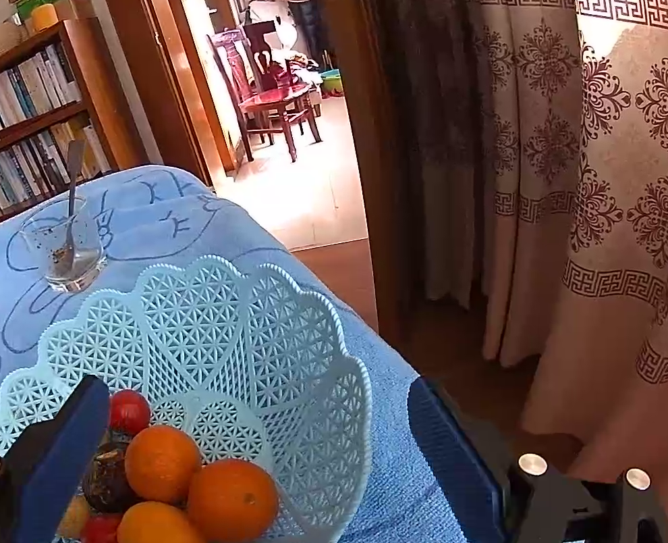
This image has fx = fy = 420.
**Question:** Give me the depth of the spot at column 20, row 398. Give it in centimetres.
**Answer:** 18.8 centimetres from the camera.

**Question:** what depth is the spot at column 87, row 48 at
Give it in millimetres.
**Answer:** It's about 934 millimetres away.

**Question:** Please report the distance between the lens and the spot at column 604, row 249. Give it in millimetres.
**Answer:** Close to 507 millimetres.

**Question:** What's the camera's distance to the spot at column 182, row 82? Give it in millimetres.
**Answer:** I'd estimate 1269 millimetres.

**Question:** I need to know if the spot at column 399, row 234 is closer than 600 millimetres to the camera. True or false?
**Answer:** false

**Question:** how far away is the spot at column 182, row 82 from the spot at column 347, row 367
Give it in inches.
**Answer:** Approximately 55.3 inches.

